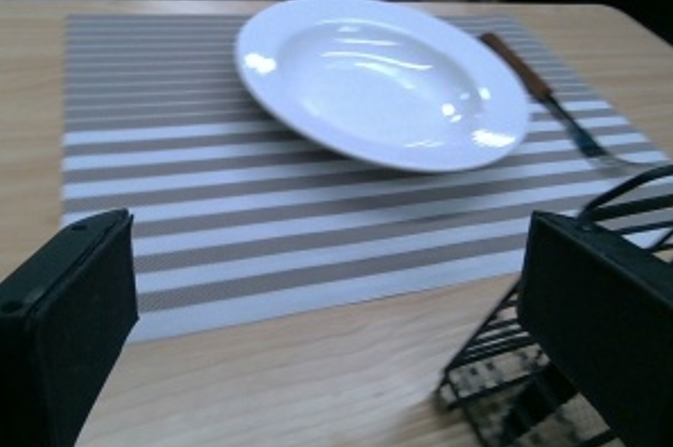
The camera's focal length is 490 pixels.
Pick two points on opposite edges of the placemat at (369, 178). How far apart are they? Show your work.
Physical size ≈ 38.7 cm
Edges: (64, 178), (622, 178)
Apparent size = 622 − 64 = 558 px
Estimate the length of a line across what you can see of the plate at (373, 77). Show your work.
Physical size ≈ 20.6 cm
Edges: (238, 34), (525, 130)
Apparent size = √((525 − 238)² + (130 − 34)²) = 303 px
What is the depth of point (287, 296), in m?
0.253
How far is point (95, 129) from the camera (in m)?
0.313
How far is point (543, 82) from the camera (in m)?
0.424
